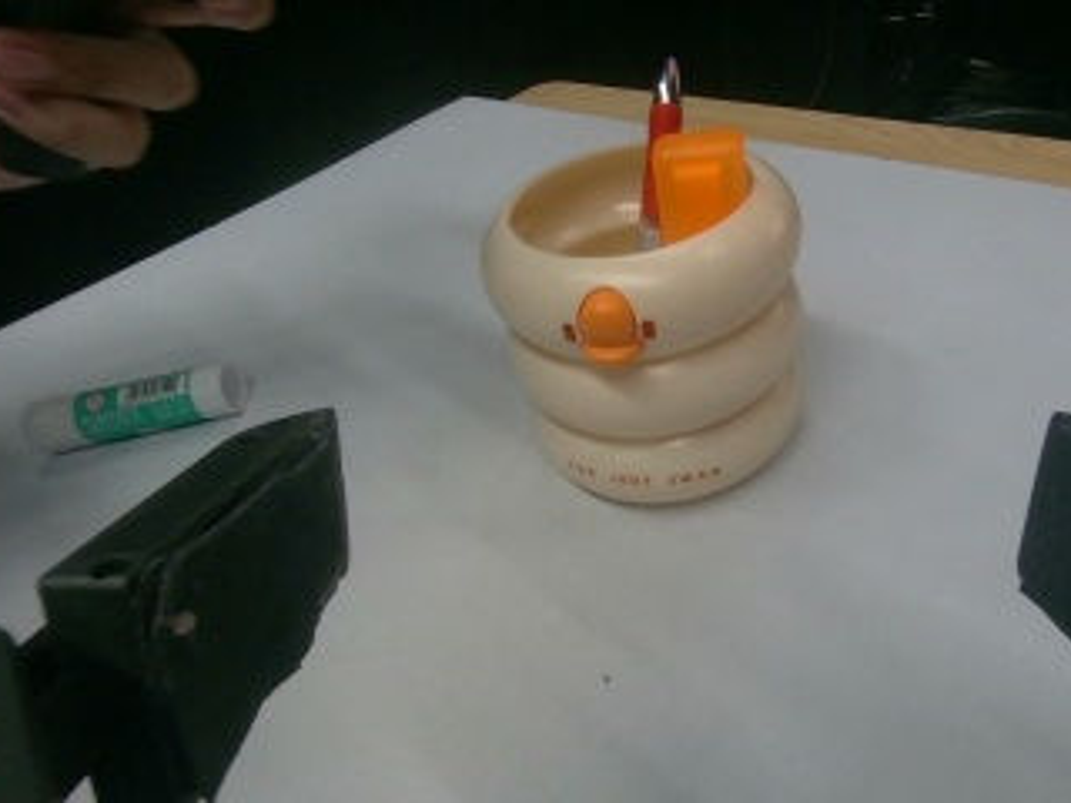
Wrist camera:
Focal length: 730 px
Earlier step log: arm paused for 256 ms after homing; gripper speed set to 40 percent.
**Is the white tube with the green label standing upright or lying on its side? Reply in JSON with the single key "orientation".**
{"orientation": "lying on its side"}

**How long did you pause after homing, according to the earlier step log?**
256 ms

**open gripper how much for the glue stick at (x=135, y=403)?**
2.5 cm

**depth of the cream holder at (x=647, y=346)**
20.3 cm

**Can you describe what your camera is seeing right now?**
A white-topped table holds a cream ringed cup with an orange duck-like face and a few items inside, next to a white and green tube, with dark gripper jaws in the foreground and someone's fingers at the upper left.

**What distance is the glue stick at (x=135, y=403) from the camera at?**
33.4 cm

